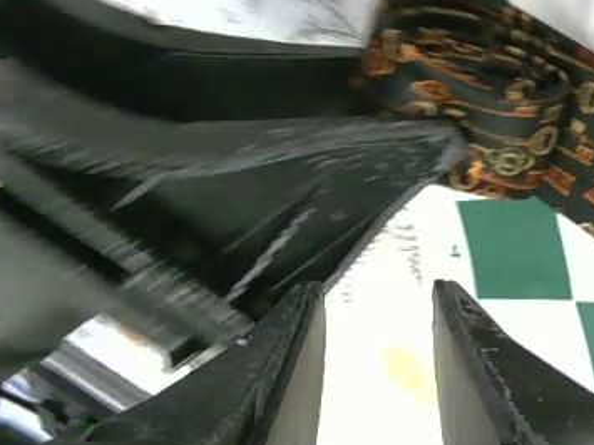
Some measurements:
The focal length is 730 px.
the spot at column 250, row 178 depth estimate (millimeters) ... 185
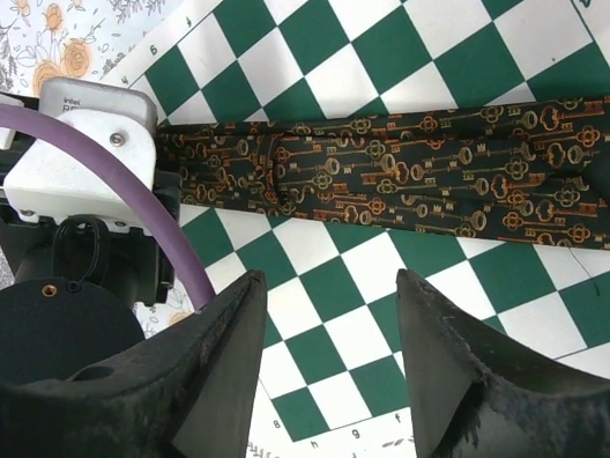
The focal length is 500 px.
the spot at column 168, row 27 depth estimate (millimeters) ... 356
